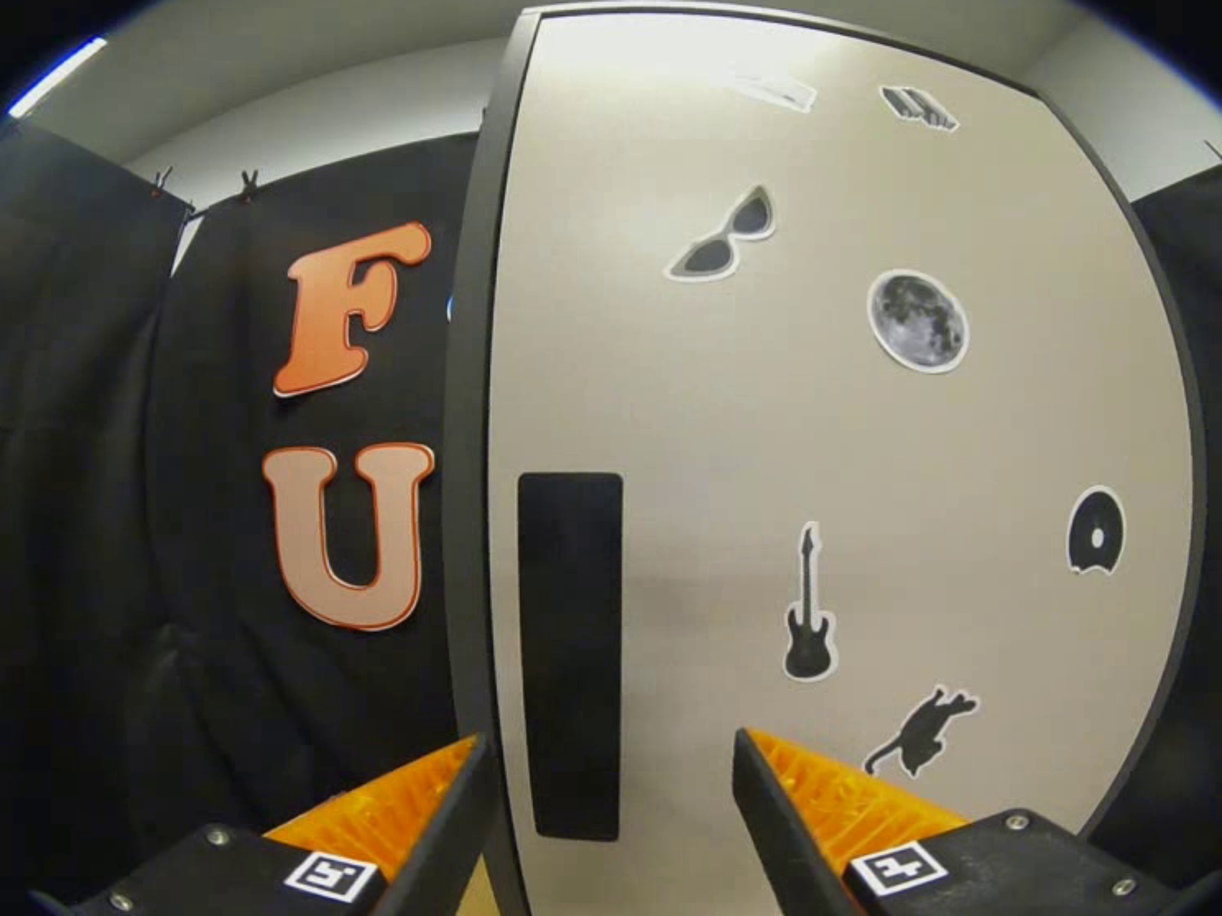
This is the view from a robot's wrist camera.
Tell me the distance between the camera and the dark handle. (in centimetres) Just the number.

20.0

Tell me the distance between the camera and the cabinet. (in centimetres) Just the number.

19.3

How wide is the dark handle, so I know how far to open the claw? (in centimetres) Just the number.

3.9

